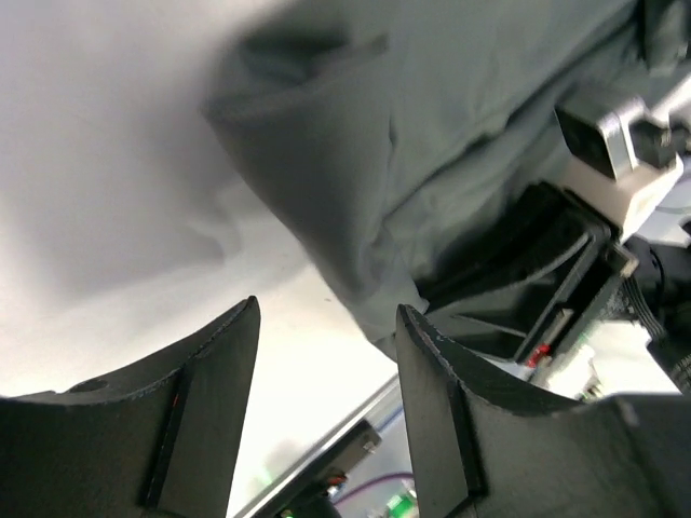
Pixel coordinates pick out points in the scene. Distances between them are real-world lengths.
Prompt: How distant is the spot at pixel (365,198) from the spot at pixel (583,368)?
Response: About 1.109m

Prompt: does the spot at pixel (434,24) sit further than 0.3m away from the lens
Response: No

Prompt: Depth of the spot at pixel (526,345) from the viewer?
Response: About 0.253m

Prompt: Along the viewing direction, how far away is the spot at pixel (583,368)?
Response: About 1.042m

